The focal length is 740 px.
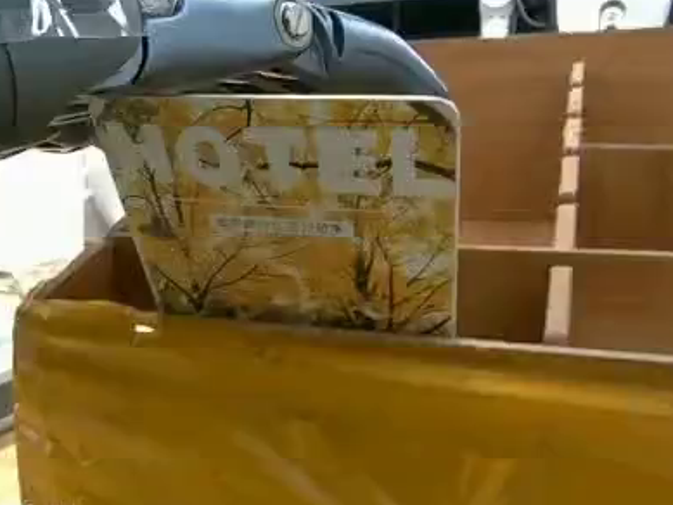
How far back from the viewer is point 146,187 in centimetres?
11.9

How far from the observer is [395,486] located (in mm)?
121

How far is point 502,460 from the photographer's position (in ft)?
0.378

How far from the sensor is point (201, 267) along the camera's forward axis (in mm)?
127

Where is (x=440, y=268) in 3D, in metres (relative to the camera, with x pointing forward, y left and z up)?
(0.115, -0.015, -0.003)

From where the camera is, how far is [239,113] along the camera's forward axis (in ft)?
0.354

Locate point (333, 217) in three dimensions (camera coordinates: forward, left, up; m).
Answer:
(0.114, 0.001, 0.005)

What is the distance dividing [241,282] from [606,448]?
0.062m

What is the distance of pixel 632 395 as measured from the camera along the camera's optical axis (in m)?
0.109

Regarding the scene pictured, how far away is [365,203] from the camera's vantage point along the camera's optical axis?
111 millimetres

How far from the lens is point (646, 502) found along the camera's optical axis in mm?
110

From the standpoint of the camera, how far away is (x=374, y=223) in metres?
0.113

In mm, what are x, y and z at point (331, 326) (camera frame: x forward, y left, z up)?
(127, 1, -13)
